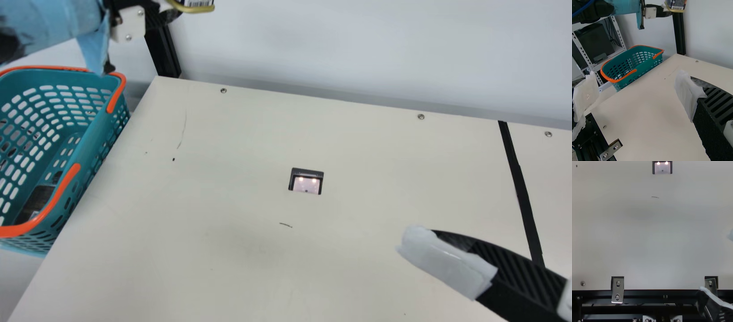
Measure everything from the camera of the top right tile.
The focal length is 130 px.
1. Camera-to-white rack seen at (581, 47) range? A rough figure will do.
About 1.07 meters
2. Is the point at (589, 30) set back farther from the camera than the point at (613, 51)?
No
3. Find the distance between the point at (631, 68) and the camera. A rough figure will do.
About 0.96 meters
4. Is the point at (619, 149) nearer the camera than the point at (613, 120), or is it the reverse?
The point at (619, 149)
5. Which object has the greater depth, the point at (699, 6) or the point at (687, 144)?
The point at (699, 6)
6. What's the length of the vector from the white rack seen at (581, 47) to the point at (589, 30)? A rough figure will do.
About 0.17 meters
